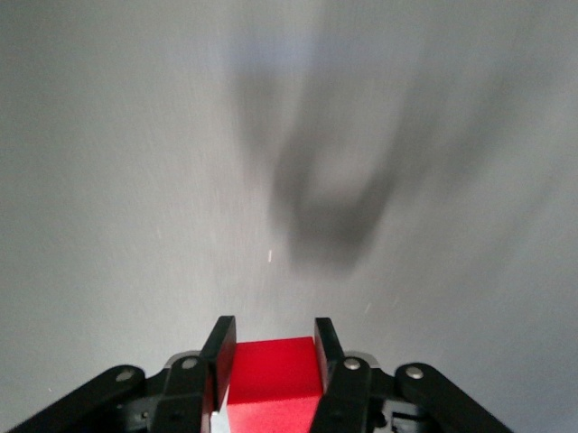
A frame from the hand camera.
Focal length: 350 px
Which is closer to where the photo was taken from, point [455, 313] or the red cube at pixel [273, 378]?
red cube at pixel [273, 378]
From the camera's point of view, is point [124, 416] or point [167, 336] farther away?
point [167, 336]
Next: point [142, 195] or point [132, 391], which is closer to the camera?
point [132, 391]
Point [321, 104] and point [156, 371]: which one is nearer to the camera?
point [321, 104]
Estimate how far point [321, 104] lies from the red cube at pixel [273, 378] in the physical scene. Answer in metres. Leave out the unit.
0.117
